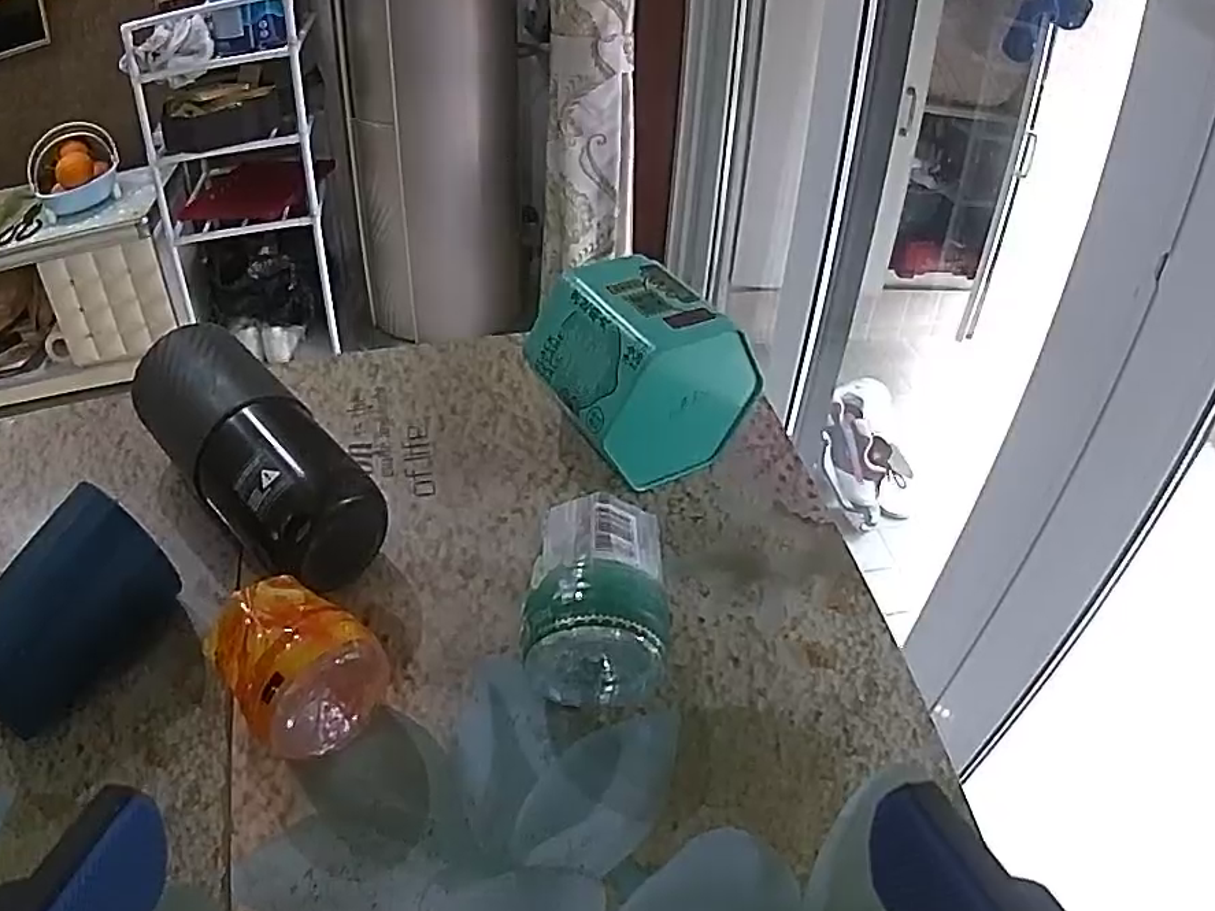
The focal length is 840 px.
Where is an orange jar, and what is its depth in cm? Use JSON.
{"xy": [303, 663], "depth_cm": 31.2}
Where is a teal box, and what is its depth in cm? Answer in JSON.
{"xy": [641, 393], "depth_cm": 40.4}
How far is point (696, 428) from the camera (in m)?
0.45
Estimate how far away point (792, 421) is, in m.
1.24
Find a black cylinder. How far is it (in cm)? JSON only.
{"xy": [262, 471], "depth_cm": 37.9}
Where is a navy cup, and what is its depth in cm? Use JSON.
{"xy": [63, 613], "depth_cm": 34.4}
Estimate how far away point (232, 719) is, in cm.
36.6
